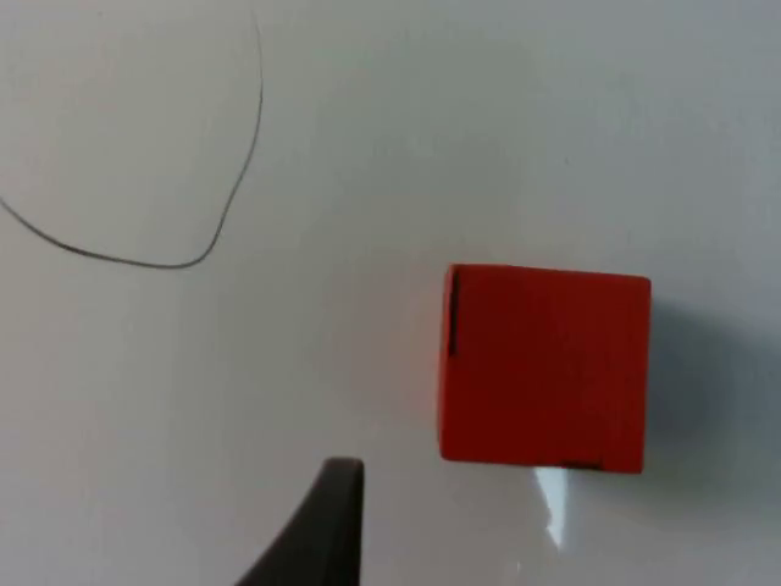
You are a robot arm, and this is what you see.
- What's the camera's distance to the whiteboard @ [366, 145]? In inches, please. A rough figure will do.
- Around 10 inches.
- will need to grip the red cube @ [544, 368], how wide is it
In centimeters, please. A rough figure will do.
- 5 centimeters, roughly.
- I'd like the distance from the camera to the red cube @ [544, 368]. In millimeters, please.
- Maybe 187 millimeters.
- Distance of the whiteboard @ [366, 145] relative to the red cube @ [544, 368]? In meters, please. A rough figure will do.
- The distance is about 0.10 meters.
